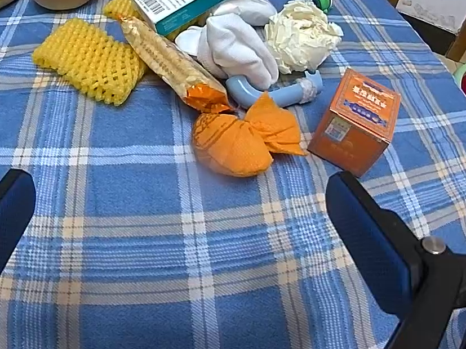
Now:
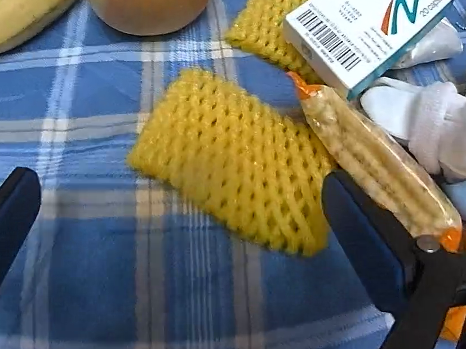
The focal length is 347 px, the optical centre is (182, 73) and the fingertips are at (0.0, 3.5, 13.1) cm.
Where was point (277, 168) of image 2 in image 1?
[106, 62]
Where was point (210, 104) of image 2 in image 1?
[77, 32]
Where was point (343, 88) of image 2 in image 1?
[151, 23]
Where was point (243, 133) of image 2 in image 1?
[91, 45]
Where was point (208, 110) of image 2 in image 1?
[75, 35]
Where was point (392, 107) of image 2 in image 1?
[191, 38]
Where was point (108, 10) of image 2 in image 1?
out of view
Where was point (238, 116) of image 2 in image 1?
[90, 38]
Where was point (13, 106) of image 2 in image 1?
out of view
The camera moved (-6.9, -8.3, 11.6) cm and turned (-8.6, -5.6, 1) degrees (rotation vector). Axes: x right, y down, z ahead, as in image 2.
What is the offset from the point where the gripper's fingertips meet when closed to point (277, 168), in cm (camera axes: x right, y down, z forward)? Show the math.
In image 1: (106, 62)
Lens distortion: small
With the camera's turn undone = (106, 62) rotated by (8.6, 5.6, -1) degrees = (139, 11)
Parallax in y = 11 - 168 = -157 px
Pixels from centre = 11 - 73 = -62 px
Depth = (focal length · move down - pixels from centre · move ahead) / parallax = (347 · (-8.3) - (-62) · 11.6) / (-157) = (-2880.1 - (-719.2)) / (-157) = -2160.9 / (-157) = 13.8 cm
Right of the camera ≈ 4.0 cm
Down from the camera ≈ 4.0 cm
Offset = (right, down, depth) - fingertips = (4.0, 4.0, 13.8) - (0.0, 3.5, 13.1) = (4.0, 0.5, 0.7) cm
Is that point where the fingertips would close? maybe
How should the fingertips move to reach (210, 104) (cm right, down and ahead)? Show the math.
In image 1: (77, 32)
Lens distortion: small
With the camera's turn undone = (77, 32) rotated by (8.6, 5.6, -1) degrees = (110, -19)
Parallax in y = -19 - 104 = -123 px
Pixels from centre = -19 - 73 = -92 px
Depth = (focal length · move down - pixels from centre · move ahead) / parallax = (347 · (-8.3) - (-92) · 11.6) / (-123) = (-2880.1 - (-1067.2)) / (-123) = -1812.9 / (-123) = 14.7 cm
Right of the camera = (x - centre x) · depth / focal length = (210 - 182) · 14.7 / 347 = 1.2 cm
Down from the camera = (y - centre y) · depth / focal length = (104 - 73) · 14.7 / 347 = 1.3 cm
Offset = (right, down, depth) - fingertips = (1.2, 1.3, 14.7) - (0.0, 3.5, 13.1) = (1.2, -2.2, 1.6) cm
Is that point where the fingertips would close? no
